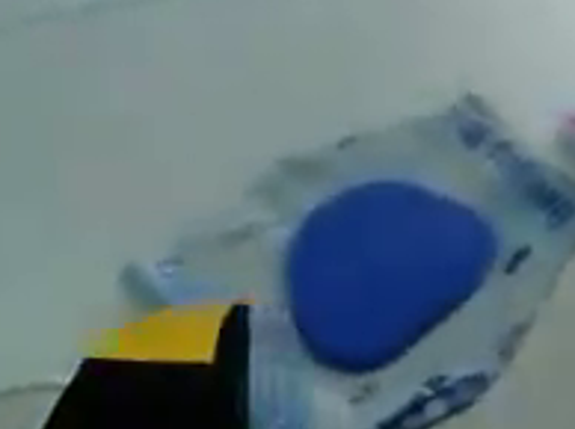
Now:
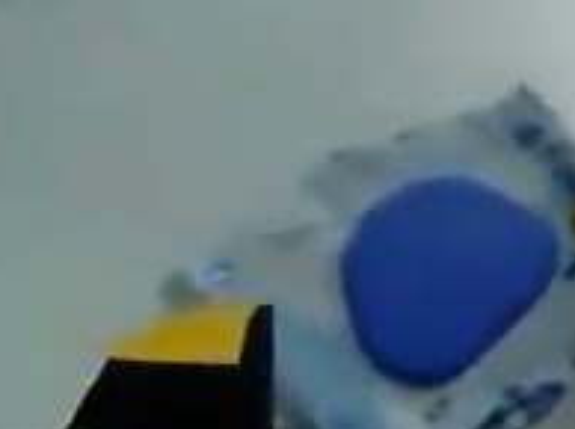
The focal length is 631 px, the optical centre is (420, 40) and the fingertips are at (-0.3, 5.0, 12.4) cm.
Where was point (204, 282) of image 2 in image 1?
[156, 274]
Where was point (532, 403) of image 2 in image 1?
[453, 392]
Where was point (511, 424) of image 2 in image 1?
[431, 411]
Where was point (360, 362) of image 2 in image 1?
[295, 348]
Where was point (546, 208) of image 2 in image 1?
[487, 209]
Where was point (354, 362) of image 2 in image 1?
[289, 348]
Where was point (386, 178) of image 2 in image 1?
[329, 182]
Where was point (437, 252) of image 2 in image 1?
[374, 250]
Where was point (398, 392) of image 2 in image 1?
[327, 376]
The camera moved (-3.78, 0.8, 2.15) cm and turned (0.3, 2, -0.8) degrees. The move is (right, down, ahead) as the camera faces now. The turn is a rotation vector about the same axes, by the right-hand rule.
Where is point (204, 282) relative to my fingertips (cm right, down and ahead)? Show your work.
In image 1: (156, 274)
Lens distortion: too large to triangulate
Estimated depth: about 18.3 cm
Right of the camera: about -6.9 cm
Down from the camera: about 7.8 cm
From the fingertips = (right, down, depth) - fingertips = (-6.9, 7.8, 18.3) - (-0.3, 5.0, 12.4) = (-6.6, 2.8, 5.9) cm
Would the fingertips close on that exact spot? no
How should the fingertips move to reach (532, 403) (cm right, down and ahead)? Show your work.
In image 1: (453, 392)
Lens distortion: too large to triangulate
Estimated depth: about 21.0 cm
Right of the camera: about 4.3 cm
Down from the camera: about 13.9 cm
From the fingertips = (right, down, depth) - fingertips = (4.3, 13.9, 21.0) - (-0.3, 5.0, 12.4) = (4.6, 8.9, 8.6) cm
Would the fingertips close on that exact spot? no
